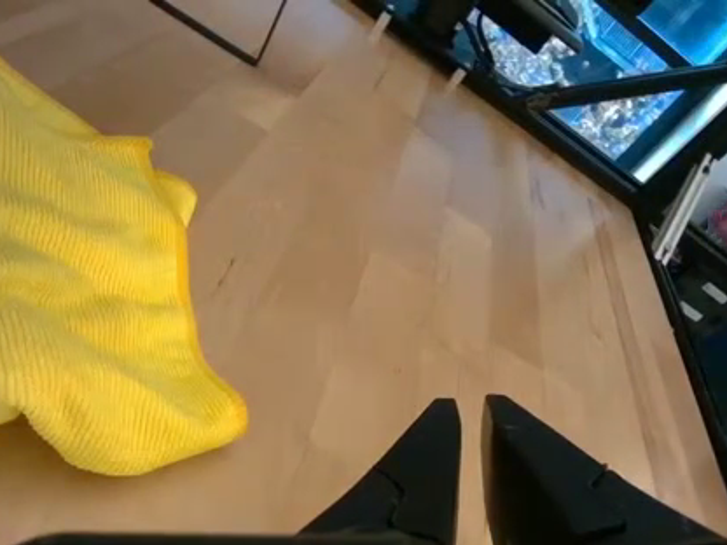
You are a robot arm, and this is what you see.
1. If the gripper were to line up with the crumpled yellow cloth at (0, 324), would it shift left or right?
left
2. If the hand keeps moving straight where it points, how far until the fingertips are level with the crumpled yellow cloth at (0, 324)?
6.0 cm
